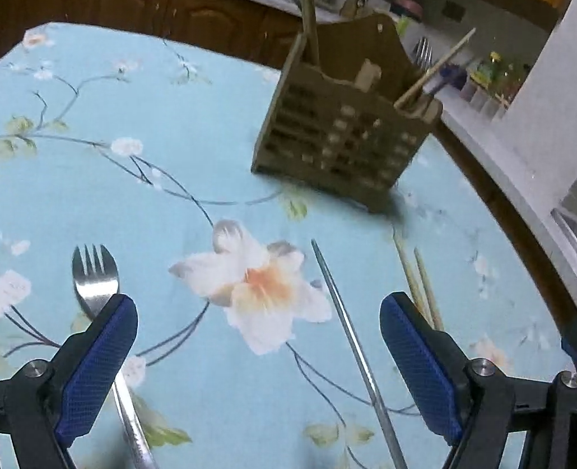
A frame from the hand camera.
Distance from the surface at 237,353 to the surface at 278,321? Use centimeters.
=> 4.7 cm
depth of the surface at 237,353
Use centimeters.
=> 24.4 cm
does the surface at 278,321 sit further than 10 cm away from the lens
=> Yes
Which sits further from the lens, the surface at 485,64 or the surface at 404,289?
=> The surface at 485,64
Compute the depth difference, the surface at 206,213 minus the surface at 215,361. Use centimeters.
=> 9.5 cm
